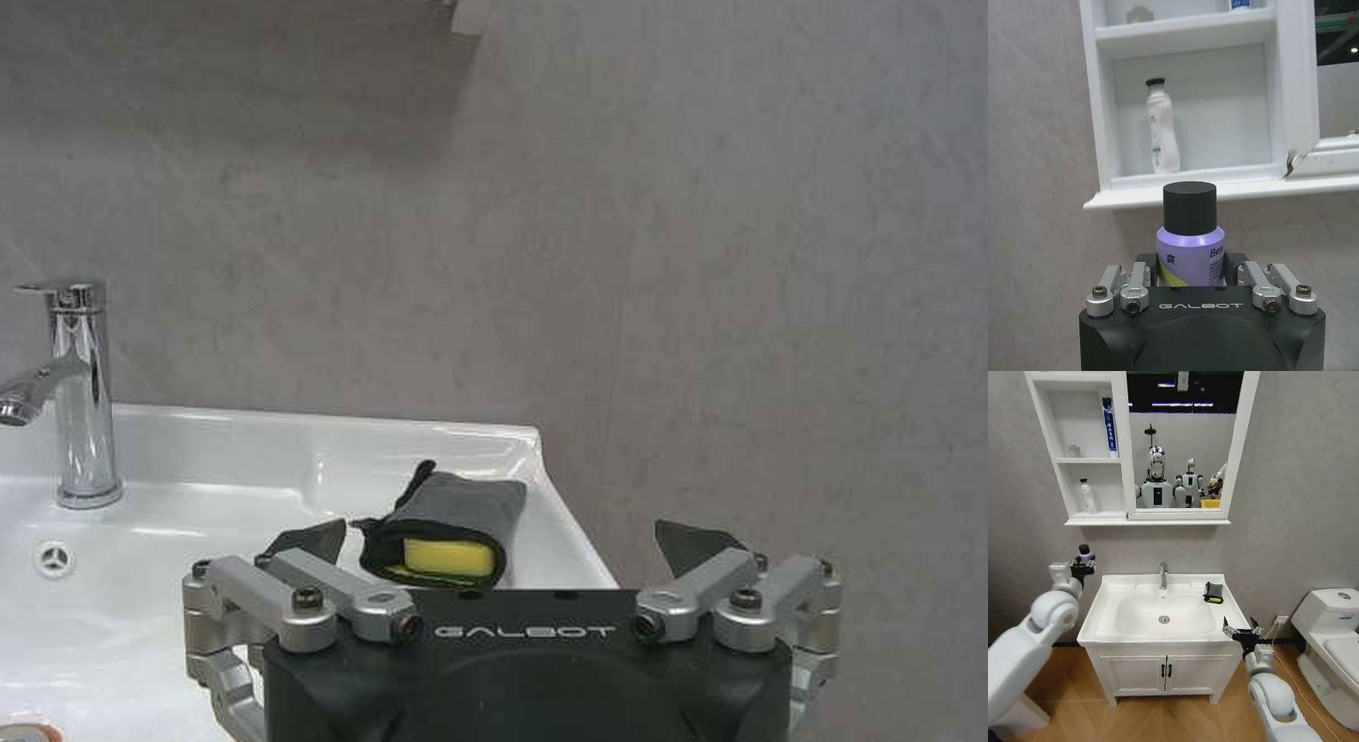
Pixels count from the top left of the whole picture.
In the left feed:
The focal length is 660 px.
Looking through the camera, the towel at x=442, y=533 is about 48 cm away.
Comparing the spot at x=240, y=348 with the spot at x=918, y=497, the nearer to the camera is the spot at x=240, y=348.
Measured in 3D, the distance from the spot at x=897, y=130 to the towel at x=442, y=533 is 62 cm.
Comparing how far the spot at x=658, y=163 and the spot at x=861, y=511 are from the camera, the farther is the spot at x=861, y=511.
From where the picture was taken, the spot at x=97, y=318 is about 52 cm away.
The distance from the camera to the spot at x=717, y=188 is 67 cm.
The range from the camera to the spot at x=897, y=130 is 69 cm.
